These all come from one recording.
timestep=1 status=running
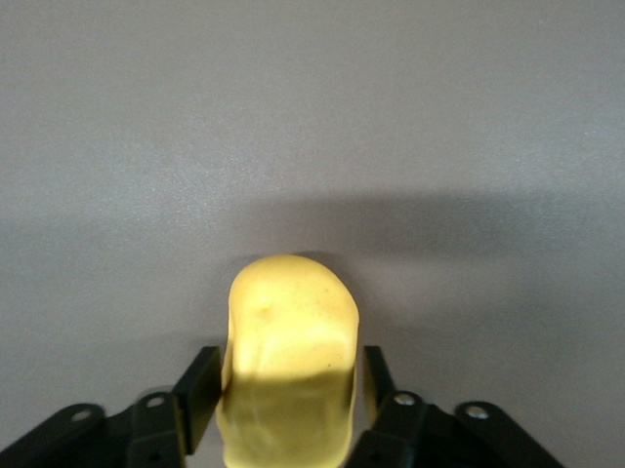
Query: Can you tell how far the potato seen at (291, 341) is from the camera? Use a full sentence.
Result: The potato seen at (291, 341) appears at a camera distance of 132 mm.
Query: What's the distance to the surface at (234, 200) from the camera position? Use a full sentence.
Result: By my estimate, the surface at (234, 200) is 175 mm from the camera.
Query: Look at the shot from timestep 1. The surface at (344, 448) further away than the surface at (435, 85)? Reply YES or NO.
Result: NO
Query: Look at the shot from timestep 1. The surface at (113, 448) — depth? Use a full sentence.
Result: The distance from the camera to the surface at (113, 448) comes out to 103 mm.
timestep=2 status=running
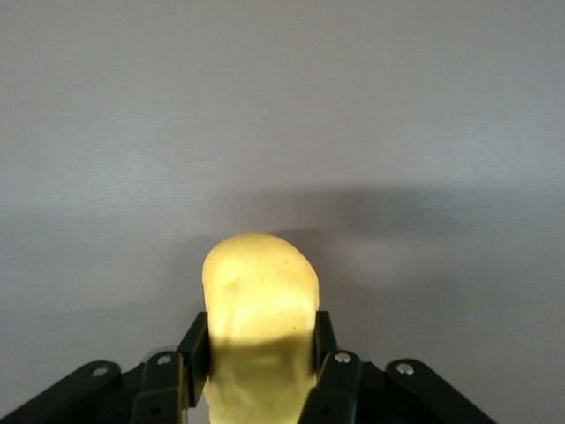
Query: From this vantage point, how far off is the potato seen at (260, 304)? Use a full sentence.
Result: The estimated depth of the potato seen at (260, 304) from the camera is 134 mm.
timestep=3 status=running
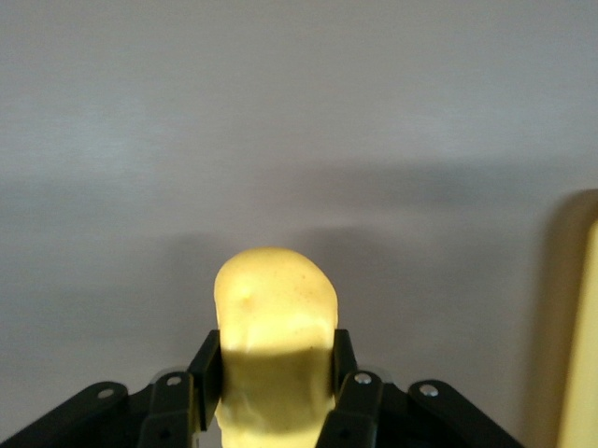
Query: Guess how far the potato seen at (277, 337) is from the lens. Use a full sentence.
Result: Measured from the camera, the potato seen at (277, 337) is 134 mm away.
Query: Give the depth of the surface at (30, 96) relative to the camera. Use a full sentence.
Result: Along the camera's viewing axis, the surface at (30, 96) is 229 mm out.
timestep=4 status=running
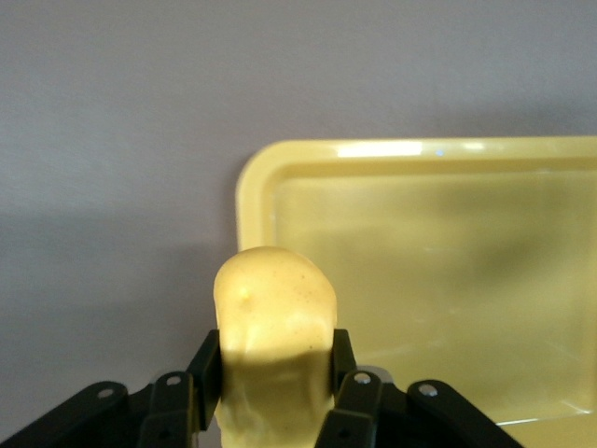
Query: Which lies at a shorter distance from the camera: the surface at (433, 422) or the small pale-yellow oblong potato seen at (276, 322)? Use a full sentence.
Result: In the depth comparison of the surface at (433, 422) and the small pale-yellow oblong potato seen at (276, 322), the closer one is the surface at (433, 422).
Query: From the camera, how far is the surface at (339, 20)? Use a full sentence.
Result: The surface at (339, 20) sits 255 mm from the camera.
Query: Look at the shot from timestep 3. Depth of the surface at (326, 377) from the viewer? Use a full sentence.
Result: The z-distance from the camera to the surface at (326, 377) is 139 mm.
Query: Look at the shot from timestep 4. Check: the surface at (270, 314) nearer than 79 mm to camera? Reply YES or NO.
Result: NO
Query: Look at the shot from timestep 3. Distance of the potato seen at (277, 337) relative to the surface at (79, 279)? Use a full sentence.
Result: The distance of the surface at (79, 279) from the potato seen at (277, 337) is about 184 mm.
